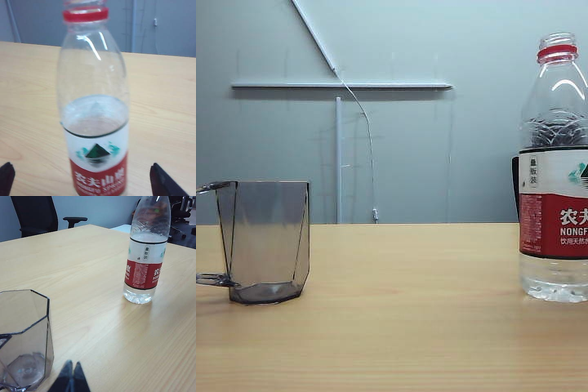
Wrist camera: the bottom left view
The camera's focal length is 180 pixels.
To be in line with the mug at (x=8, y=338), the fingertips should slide 6.3 cm to the left.
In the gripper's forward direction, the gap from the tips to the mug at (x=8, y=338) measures 5.6 cm.
